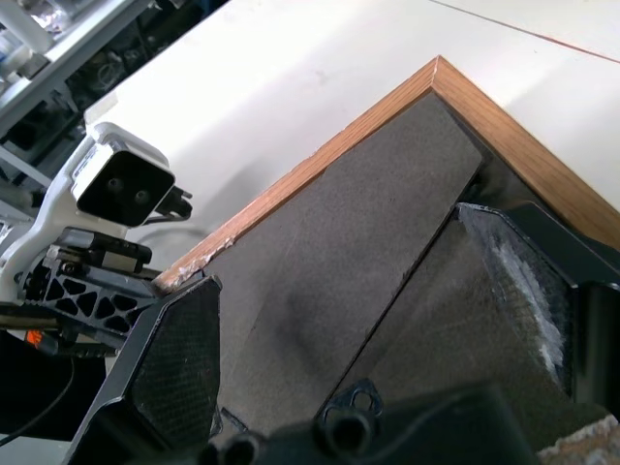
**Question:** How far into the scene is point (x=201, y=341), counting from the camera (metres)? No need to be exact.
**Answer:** Around 0.09 m.

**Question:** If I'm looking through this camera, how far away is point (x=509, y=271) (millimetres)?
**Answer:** It's about 83 mm away.

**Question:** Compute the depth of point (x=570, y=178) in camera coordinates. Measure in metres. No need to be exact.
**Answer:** Its depth is about 0.10 m.

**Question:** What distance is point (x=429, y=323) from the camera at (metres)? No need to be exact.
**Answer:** That's 0.10 m.

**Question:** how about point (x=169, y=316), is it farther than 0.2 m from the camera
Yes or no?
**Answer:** no

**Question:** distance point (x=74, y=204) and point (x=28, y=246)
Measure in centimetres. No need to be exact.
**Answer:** Around 3 cm.

